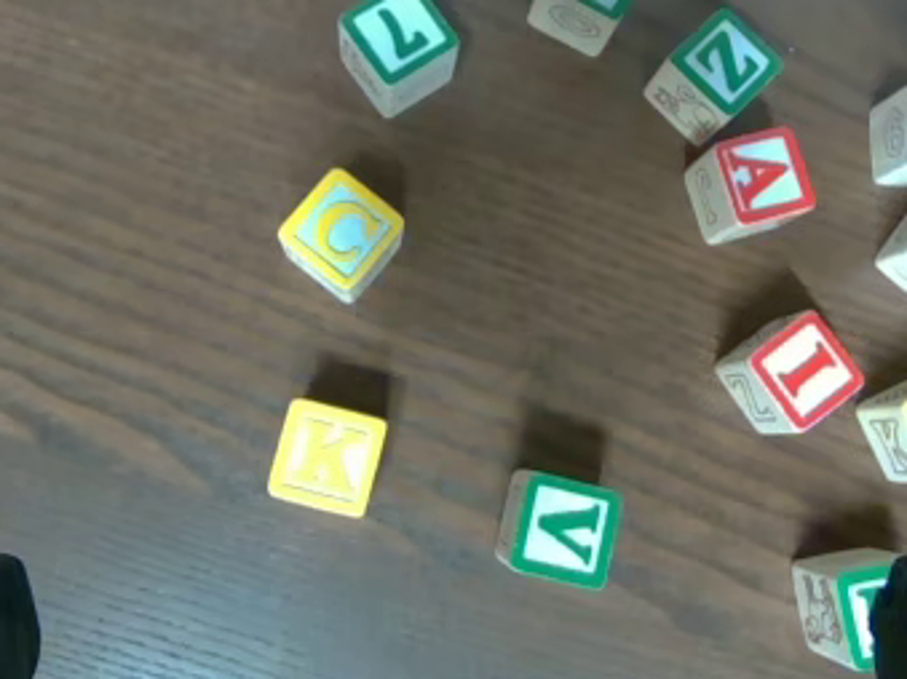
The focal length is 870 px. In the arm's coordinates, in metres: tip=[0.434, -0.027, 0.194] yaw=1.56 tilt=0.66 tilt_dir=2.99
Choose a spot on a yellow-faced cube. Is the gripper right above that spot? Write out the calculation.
Yellow-faced cube: pixel (330, 437)
Spot straight below the gripper: (378, 514)
Gap right in the picture ≈ -0.015 m
Gap up in the picture ≈ 0.024 m
Picture right, in the arm's axes = (cos(yaw), sin(yaw)) = (cos(1.56), sin(1.56)) = (0.011, 1.000)
Picture up, in the arm's axes = (-sin(yaw), cos(yaw)) = (-1.000, 0.011)
Move = gap right × picture right + gap up × picture up = -0.015 × (0.011, 1.000) + 0.024 × (-1.000, 0.011) = (-0.024, -0.015) m
Target = tip + move = (0.434, -0.027) + (-0.024, -0.015) = (0.410, -0.042) m
Length of the move = √((-0.024)² + (-0.015)²) = 0.028 m
Lined up (within 0.02 m)? 0.028 ≥ 0.02, so no
